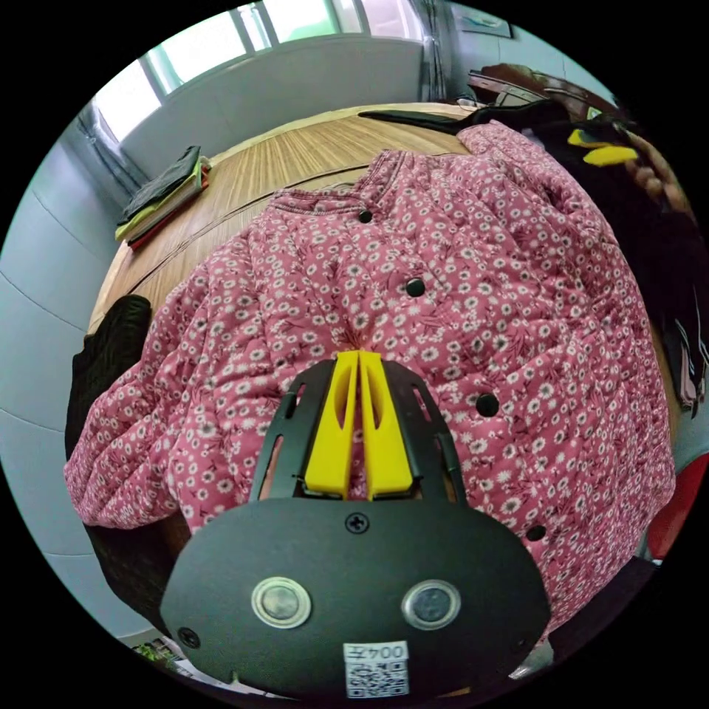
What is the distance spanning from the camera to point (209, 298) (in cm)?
14.8

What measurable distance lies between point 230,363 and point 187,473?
8.2cm

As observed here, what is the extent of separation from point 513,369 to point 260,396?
17.1 centimetres

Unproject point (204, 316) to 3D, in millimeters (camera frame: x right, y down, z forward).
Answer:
(-129, -38, 146)

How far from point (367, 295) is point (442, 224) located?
4.25 inches

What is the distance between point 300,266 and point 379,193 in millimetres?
124

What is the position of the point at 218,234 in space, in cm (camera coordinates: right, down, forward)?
(-21.2, -19.5, 24.3)

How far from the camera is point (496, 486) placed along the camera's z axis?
0.317ft

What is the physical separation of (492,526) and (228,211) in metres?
0.457

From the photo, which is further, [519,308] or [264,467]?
[519,308]

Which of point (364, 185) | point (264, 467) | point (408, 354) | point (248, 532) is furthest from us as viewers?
point (364, 185)

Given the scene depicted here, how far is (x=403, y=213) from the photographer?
172 millimetres

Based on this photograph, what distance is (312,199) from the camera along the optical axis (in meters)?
0.188

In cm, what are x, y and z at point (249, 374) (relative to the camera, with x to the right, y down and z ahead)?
(-7.4, 0.9, 13.3)

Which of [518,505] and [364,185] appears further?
[364,185]

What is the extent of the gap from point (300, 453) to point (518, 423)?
13.1cm

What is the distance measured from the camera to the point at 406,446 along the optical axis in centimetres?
7.3

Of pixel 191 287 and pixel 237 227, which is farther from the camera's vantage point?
pixel 237 227

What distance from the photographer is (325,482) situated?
0.200 feet

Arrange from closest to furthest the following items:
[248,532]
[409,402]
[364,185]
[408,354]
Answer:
[248,532]
[409,402]
[408,354]
[364,185]

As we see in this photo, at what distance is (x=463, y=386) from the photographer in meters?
0.120

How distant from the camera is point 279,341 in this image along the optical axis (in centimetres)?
14.2

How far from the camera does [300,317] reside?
14.6 cm
